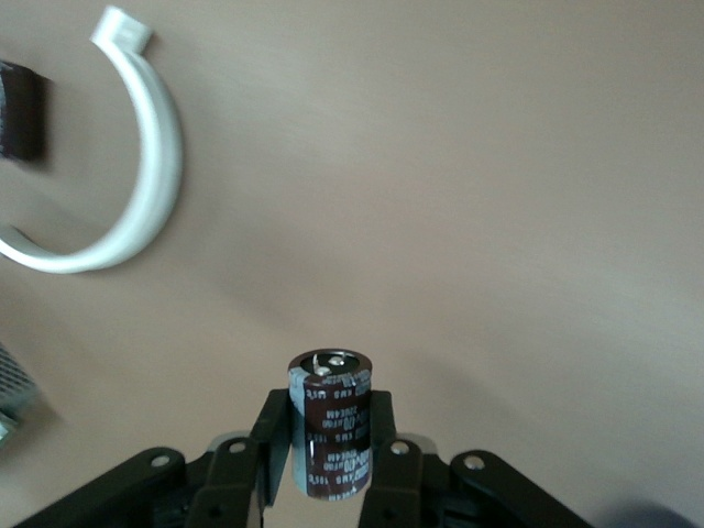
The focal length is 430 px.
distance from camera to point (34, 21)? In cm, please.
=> 28.9 cm from the camera.
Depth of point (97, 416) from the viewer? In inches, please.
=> 12.6 in.
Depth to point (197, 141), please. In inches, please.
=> Maybe 11.0 in.
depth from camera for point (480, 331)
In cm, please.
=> It's about 26.6 cm away.
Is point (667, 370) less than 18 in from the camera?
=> Yes.
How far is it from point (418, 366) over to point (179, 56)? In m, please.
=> About 0.254 m, straight-line.
